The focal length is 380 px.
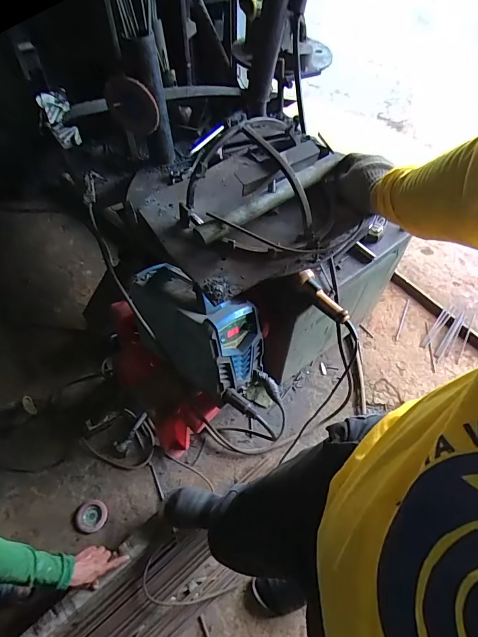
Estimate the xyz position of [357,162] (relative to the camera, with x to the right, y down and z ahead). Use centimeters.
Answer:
(18.7, -24.6, 59.4)

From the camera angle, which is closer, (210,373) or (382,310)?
(210,373)

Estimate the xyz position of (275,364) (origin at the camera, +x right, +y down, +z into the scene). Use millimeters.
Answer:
(112, 141, 1158)

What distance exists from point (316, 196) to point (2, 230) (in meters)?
1.614

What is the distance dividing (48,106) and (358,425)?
1.629 meters

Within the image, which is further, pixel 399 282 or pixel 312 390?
pixel 399 282

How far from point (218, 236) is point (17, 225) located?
61.05 inches

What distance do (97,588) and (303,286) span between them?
3.063ft

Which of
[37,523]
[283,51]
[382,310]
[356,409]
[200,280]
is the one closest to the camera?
[200,280]

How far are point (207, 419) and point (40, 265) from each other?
99.2 cm

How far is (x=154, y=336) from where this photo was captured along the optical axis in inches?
35.84

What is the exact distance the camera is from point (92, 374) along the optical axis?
4.430 ft

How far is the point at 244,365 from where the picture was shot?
0.957 m

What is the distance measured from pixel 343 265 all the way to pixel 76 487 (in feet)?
3.354

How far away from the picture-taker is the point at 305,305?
977mm

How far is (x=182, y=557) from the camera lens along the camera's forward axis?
105.1cm

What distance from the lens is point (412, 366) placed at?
1401 mm

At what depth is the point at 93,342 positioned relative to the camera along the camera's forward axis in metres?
1.393

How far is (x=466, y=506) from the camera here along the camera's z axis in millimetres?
199

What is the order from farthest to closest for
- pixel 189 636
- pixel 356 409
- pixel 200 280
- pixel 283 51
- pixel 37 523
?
pixel 356 409, pixel 37 523, pixel 189 636, pixel 283 51, pixel 200 280

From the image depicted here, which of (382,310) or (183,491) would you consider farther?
(382,310)

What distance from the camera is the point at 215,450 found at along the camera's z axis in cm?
122.4

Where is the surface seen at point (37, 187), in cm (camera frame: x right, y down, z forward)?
(-92.5, -60.2, 172.9)
